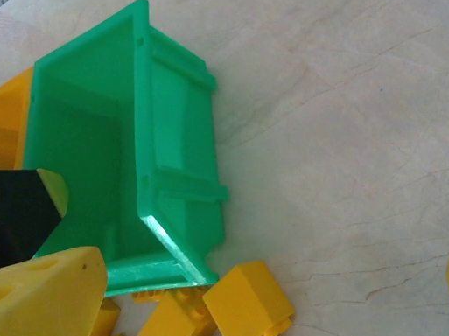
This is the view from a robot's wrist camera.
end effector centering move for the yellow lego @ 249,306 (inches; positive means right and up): (-0.5, -3.9)
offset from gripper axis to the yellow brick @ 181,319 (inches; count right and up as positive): (-2.2, -4.9)
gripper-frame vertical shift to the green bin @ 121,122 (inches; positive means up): -1.9
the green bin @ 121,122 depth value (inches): 11.6
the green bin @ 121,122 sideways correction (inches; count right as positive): -5.1
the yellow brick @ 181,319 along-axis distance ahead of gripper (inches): 2.8
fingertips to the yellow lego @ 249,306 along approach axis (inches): 2.4
